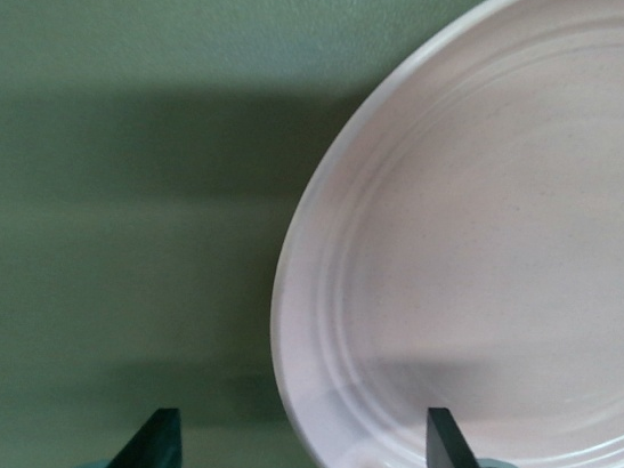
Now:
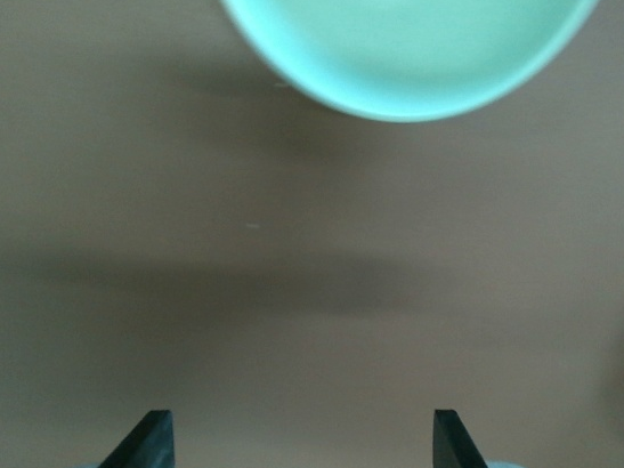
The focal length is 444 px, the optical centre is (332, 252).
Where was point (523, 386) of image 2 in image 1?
out of view
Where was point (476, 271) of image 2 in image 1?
out of view
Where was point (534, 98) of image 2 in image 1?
out of view
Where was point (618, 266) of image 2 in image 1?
out of view
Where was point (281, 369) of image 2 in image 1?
out of view
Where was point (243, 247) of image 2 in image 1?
out of view
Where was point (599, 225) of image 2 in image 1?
out of view
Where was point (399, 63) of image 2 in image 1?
out of view
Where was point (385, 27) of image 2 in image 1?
out of view
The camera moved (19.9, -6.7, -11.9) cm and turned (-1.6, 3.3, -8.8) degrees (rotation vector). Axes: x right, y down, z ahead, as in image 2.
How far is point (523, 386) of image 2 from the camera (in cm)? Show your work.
Same point in image 1: out of view, so can't triangulate
Estimated depth ≈ 29.5 cm
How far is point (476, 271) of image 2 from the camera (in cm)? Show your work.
Same point in image 1: out of view, so can't triangulate
Estimated depth ≈ 25.5 cm
